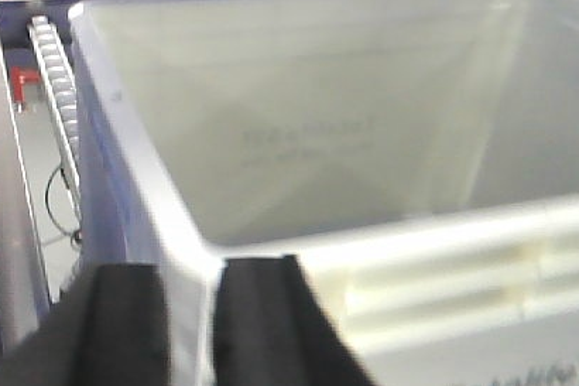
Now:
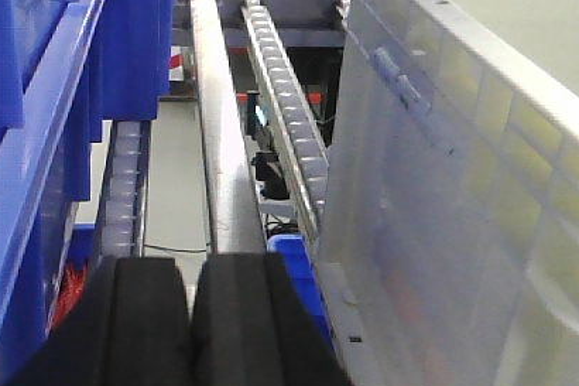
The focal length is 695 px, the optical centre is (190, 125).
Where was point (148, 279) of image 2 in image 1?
on the gripper
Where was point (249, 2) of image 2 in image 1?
[35, 20]
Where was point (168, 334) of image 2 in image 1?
on the gripper
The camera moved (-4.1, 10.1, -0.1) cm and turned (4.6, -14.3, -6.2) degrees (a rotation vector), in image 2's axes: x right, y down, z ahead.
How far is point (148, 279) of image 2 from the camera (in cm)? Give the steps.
In image 1: it moves with the camera, so can't triangulate
Depth ≈ 10.8 cm
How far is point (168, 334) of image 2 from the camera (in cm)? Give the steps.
In image 1: it moves with the camera, so can't triangulate
Depth ≈ 9.4 cm
